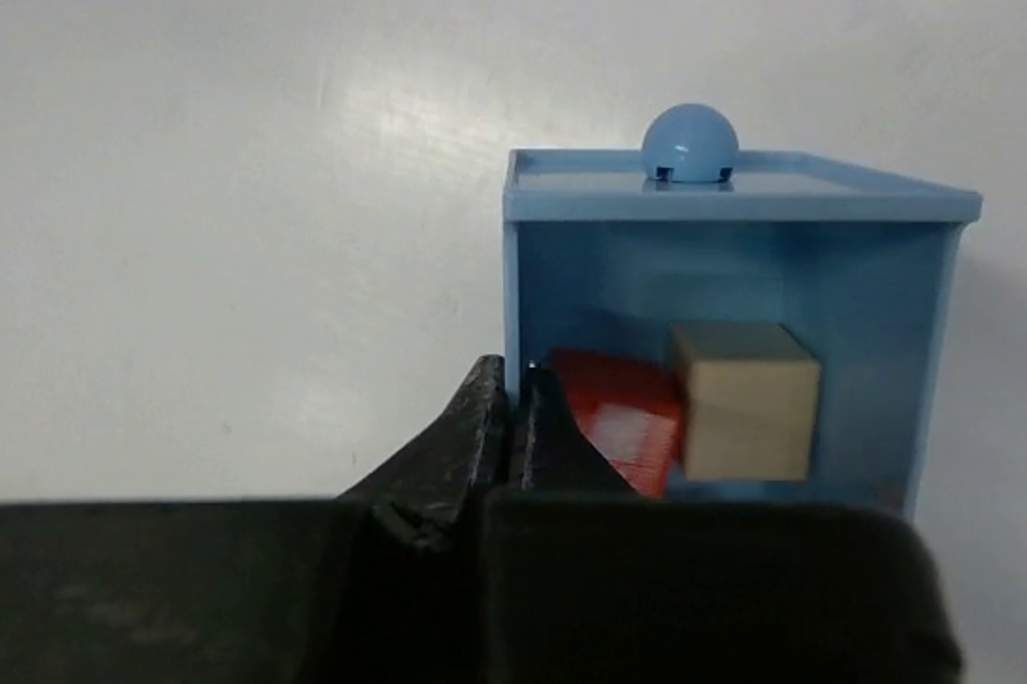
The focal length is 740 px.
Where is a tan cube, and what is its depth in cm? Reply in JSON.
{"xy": [750, 381], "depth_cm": 16.3}
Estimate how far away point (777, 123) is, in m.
0.263
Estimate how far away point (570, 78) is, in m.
0.275
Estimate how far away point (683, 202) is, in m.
0.117
